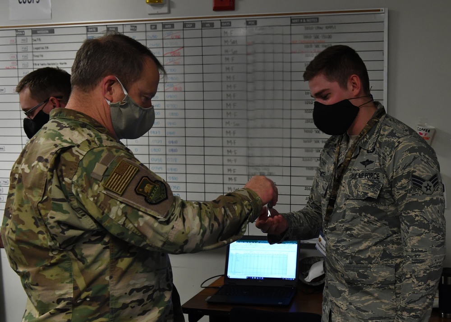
From where the camera is, is the uniform sleeve near (155, 206) the more distant one compared to the black lanyard? (yes/no)
No

dist the uniform sleeve near (155, 206) to the black lanyard near (345, 165)?
0.68 m

Which one is more distant from the lens: the gray face mask near (130, 117) or the laptop computer?
The laptop computer

What's the distance between the man wearing eyeglasses near (42, 96) and the gray face mask near (130, 117)?
0.70 m

Guess how far the laptop keyboard is from the lens.
2.37 m

